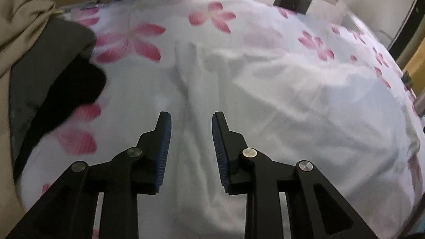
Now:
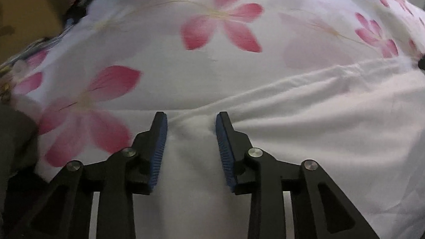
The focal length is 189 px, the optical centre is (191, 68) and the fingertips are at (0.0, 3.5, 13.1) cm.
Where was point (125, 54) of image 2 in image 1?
[155, 20]
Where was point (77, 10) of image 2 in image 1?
out of view
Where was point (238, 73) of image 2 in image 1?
[218, 39]
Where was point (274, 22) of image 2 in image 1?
[242, 23]
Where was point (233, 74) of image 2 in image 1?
[215, 39]
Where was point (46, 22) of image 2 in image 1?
out of view
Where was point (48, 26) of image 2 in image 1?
out of view
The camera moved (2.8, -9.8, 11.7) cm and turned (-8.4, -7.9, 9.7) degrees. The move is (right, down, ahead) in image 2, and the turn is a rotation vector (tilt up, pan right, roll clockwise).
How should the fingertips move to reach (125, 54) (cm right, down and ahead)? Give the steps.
In image 1: (155, 20)
Lens distortion: small
Without the rotation = (155, 20) rotated by (8.4, 7.9, -9.7) degrees = (170, -5)
Shift in y = -5 - 54 = -59 px
Pixels from centre = -5 - 68 = -73 px
Depth = (focal length · move down - pixels from centre · move ahead) / shift = (189 · (-9.8) - (-73) · 11.7) / (-59) = (-1852.2 - (-854.1)) / (-59) = -998.1 / (-59) = 16.9 cm
Right of the camera ≈ -6.3 cm
Down from the camera ≈ -1.3 cm
Offset = (right, down, depth) - fingertips = (-6.3, -1.3, 16.9) - (0.0, 3.5, 13.1) = (-6.3, -4.8, 3.8) cm
Would closing now pinch that exact spot? no
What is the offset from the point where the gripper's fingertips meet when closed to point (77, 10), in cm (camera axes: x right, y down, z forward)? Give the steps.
In image 1: out of view, so can't triangulate
Estimated depth ≈ 19.3 cm
Right of the camera ≈ -14.1 cm
Down from the camera ≈ -7.1 cm
Offset = (right, down, depth) - fingertips = (-14.1, -7.1, 19.3) - (0.0, 3.5, 13.1) = (-14.1, -10.6, 6.2) cm
Would closing now pinch that exact spot? no
